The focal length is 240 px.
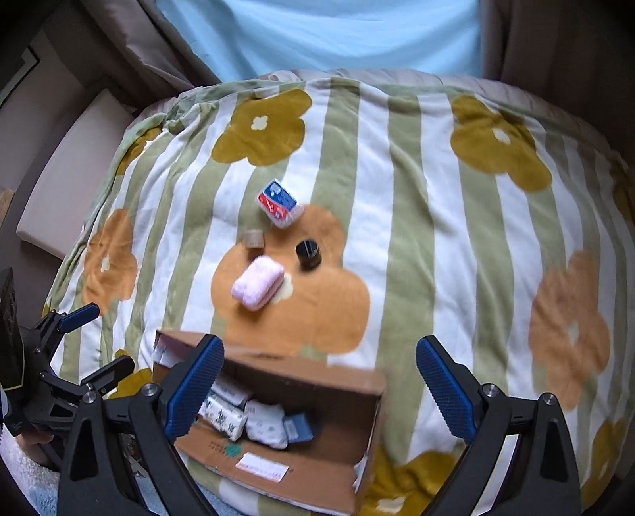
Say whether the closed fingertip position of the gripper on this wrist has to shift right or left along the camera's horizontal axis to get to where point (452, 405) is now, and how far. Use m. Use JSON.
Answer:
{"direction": "right", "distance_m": 0.049}

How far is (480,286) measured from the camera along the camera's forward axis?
283 mm

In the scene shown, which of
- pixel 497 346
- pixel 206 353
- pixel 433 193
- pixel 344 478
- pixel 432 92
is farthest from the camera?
pixel 432 92

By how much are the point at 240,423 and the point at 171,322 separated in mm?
235

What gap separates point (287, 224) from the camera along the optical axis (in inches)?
15.07

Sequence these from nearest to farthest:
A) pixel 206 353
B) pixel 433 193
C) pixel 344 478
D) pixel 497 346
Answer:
1. pixel 206 353
2. pixel 344 478
3. pixel 497 346
4. pixel 433 193

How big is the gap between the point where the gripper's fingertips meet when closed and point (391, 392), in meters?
0.199

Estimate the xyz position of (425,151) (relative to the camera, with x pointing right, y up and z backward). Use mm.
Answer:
(195, 218, -378)

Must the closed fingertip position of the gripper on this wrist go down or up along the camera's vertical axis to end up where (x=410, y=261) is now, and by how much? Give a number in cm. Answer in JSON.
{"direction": "up", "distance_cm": 4.9}

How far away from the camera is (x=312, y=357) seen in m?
0.316

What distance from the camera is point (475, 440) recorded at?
0.148 ft

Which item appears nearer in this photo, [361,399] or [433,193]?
[361,399]

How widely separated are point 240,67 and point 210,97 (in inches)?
12.23

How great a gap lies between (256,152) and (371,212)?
0.281 metres

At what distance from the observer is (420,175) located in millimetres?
365

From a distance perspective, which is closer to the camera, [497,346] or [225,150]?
[497,346]

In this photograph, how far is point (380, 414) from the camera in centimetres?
19.1

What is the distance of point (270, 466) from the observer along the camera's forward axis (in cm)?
23.7

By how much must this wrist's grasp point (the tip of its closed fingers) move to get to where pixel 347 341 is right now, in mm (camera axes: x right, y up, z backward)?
(36, -56, -182)

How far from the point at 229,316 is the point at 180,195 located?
0.298 metres

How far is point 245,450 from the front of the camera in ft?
0.864

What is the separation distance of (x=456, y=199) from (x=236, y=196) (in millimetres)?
388

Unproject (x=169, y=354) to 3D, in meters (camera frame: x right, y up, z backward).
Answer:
(-0.218, -0.122, -0.294)

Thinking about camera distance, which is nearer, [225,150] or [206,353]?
[206,353]

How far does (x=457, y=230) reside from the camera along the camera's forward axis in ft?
1.043

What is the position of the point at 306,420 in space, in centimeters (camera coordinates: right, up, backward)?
(-1.6, -19.0, -26.8)

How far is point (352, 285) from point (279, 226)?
14.6 cm
